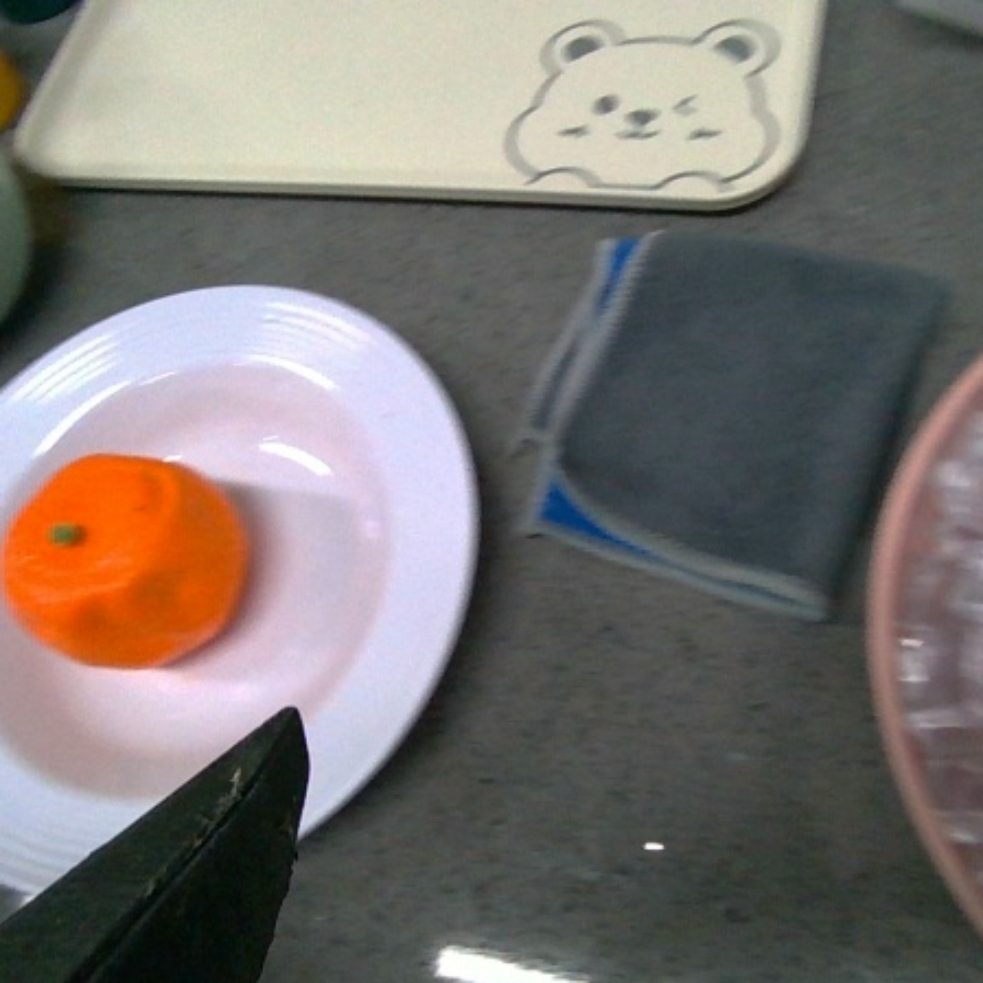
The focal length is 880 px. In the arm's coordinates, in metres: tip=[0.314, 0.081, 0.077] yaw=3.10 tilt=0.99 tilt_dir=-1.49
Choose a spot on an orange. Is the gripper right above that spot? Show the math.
Orange: at (123, 559)
Going straight down, the gripper lands at: (716, 877)
Gap right in the picture ≈ -0.175 m
Gap up in the picture ≈ 0.087 m
Picture right, in the arm's axes = (cos(yaw), sin(yaw)) = (cos(3.10), sin(3.10)) = (-0.999, 0.042)
Picture up, in the arm's axes = (-sin(yaw), cos(yaw)) = (-0.042, -0.999)
Move = gap right × picture right + gap up × picture up = -0.175 × (-0.999, 0.042) + 0.087 × (-0.042, -0.999) = (0.171, -0.094) m
New position = tip + move = (0.314, 0.081) + (0.171, -0.094) = (0.485, -0.013) m
Distance to move = √(0.171² + (-0.094)²) = 0.195 m
Lined up (within 0.02 m)? 0.195 ≥ 0.02, so no
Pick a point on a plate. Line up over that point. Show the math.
Plate: at (31, 754)
Going straight down, the gripper lands at: (716, 877)
Gap right in the picture ≈ -0.222 m
Gap up in the picture ≈ 0.036 m
Picture right, in the arm's axes = (cos(yaw), sin(yaw)) = (cos(3.10), sin(3.10)) = (-0.999, 0.042)
Picture up, in the arm's axes = (-sin(yaw), cos(yaw)) = (-0.042, -0.999)
Move = gap right × picture right + gap up × picture up = -0.222 × (-0.999, 0.042) + 0.036 × (-0.042, -0.999) = (0.220, -0.045) m
New position = tip + move = (0.314, 0.081) + (0.220, -0.045) = (0.534, 0.036) m
Distance to move = √(0.220² + (-0.045)²) = 0.225 m
Lined up before the move (within 0.02 m)? 0.225 ≥ 0.02, so no
